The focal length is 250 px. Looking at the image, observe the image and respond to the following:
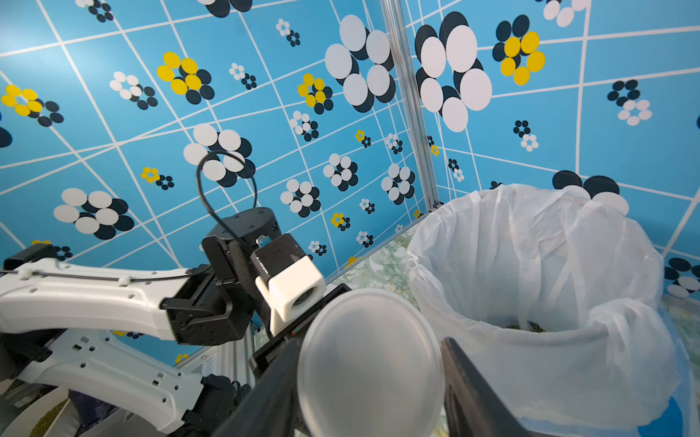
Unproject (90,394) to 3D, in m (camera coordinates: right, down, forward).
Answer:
(-0.370, 0.228, 0.331)

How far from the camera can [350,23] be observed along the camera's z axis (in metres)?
0.635

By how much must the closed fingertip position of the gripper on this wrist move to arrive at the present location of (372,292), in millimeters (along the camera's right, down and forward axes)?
(3, -20, 5)

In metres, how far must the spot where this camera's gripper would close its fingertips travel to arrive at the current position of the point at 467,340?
0.173

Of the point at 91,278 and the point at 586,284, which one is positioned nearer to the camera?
the point at 91,278

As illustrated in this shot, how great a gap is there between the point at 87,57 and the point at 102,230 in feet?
1.024

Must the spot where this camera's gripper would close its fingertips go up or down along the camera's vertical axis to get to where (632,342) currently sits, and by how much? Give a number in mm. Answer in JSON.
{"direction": "down", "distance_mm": 38}

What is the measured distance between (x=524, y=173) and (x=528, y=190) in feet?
0.974

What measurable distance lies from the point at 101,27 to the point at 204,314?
542 mm

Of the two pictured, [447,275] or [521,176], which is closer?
[447,275]

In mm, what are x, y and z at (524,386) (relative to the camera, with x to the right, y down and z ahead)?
(142, 144, 217)

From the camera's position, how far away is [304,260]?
0.551ft

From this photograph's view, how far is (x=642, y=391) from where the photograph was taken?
167 millimetres

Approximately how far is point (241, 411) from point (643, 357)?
26.3 cm

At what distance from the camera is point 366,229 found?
2.775 ft

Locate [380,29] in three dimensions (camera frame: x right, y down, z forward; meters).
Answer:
(0.045, -0.476, 0.675)

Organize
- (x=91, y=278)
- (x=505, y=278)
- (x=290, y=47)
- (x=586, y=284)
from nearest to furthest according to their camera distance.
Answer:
(x=91, y=278), (x=586, y=284), (x=505, y=278), (x=290, y=47)

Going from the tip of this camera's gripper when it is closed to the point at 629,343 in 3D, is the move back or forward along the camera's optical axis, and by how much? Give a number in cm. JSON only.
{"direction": "forward", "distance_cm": 8.3}

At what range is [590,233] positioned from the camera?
295 mm

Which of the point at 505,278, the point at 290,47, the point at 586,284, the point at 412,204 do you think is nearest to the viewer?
the point at 586,284

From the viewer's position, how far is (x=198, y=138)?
0.553m

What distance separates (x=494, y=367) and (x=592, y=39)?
1.616 ft

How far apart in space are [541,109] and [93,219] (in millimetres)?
948

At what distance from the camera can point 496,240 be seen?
39.6 cm

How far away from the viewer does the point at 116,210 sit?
0.521 metres

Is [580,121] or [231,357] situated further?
[231,357]

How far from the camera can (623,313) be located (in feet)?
0.611
